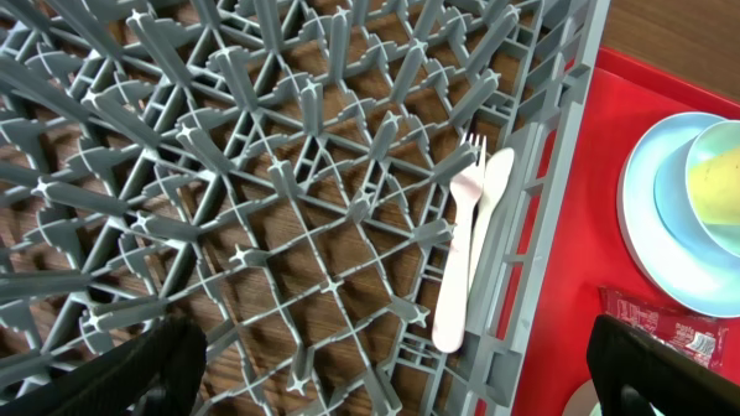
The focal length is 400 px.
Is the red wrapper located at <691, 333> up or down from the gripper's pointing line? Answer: Down
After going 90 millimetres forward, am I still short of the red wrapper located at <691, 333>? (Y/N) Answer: Y
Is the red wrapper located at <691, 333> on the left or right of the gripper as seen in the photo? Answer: Right
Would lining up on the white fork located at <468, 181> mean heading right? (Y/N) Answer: Y
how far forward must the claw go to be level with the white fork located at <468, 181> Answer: Approximately 206 millimetres
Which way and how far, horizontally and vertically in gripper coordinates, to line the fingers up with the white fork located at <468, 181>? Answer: 54 millimetres right / 53 millimetres down
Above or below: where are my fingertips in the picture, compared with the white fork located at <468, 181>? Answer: Below
